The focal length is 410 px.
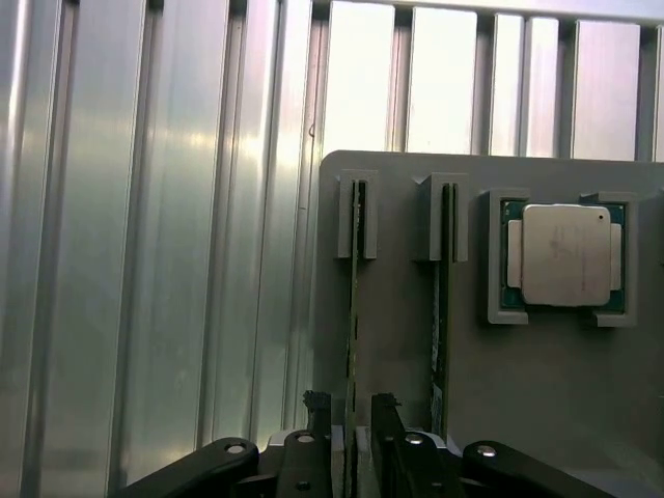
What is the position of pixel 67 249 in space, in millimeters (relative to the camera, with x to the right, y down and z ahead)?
(-123, -2, 190)

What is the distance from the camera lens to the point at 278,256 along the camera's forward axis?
192 mm

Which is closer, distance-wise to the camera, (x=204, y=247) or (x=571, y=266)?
(x=571, y=266)

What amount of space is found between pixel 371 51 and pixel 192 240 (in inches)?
4.88

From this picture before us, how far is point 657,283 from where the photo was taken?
0.185 m

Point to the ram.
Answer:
[355, 291]

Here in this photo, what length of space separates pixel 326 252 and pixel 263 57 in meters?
0.098

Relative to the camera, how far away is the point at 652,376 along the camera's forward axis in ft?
0.603

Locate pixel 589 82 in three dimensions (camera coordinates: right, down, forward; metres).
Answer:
(0.125, -0.083, 0.195)

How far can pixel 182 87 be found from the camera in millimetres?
193

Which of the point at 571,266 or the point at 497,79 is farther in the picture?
the point at 497,79

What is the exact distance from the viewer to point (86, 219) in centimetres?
19.0

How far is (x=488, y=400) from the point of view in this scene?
0.598 ft

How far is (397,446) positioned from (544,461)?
0.383 ft

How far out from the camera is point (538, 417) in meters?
0.183

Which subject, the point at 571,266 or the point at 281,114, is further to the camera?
the point at 281,114

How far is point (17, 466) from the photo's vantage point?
18.7cm

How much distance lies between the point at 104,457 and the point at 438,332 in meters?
0.163
